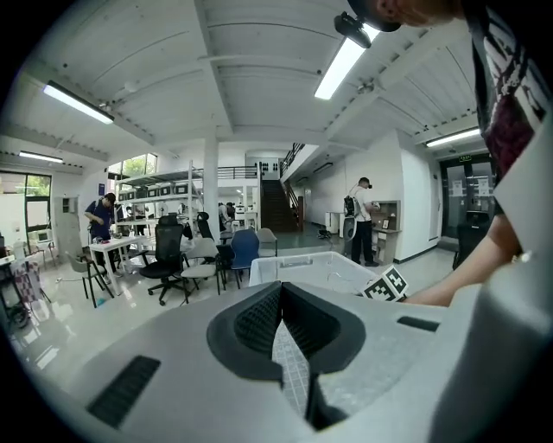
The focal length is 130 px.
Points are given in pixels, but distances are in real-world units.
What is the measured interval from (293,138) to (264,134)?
0.574 m

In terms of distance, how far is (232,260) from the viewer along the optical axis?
6.798 feet

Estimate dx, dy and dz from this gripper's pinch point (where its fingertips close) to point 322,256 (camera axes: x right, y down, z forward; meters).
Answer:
(0.227, 0.143, 0.521)

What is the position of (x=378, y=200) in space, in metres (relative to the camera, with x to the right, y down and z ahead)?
(2.240, -0.389, 2.423)

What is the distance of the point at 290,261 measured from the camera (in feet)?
1.990

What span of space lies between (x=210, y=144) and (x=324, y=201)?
3972mm

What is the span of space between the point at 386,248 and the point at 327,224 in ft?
6.314

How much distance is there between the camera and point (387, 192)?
219.5 centimetres

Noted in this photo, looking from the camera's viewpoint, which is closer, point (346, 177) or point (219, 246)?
point (219, 246)

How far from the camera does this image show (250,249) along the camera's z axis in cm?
185.9

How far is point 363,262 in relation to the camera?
220.9cm

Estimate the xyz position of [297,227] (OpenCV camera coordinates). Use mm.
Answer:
(707, 306, 4345)

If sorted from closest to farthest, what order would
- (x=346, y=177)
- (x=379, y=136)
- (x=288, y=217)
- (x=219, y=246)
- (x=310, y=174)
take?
(x=219, y=246)
(x=379, y=136)
(x=346, y=177)
(x=288, y=217)
(x=310, y=174)

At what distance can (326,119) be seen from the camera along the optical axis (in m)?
1.979

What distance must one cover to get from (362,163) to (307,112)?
1.955 metres

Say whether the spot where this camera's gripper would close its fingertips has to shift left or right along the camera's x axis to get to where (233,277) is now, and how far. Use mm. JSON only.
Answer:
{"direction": "left", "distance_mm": 721}

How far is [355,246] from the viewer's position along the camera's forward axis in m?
2.163

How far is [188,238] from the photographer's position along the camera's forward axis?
71.10 inches

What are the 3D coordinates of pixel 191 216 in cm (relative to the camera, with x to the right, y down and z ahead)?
(-130.2, -2.0, 178.8)

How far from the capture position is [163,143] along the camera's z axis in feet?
6.537

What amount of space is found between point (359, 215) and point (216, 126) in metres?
3.124

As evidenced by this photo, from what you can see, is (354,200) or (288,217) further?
(288,217)

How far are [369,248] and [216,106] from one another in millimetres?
3348

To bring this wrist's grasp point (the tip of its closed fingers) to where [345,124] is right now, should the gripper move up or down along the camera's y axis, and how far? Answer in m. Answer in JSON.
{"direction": "up", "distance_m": 1.657}

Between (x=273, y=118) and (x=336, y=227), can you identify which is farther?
(x=336, y=227)

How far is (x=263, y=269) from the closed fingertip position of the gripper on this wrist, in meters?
0.515

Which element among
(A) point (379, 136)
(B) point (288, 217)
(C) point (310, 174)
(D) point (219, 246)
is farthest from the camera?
(C) point (310, 174)
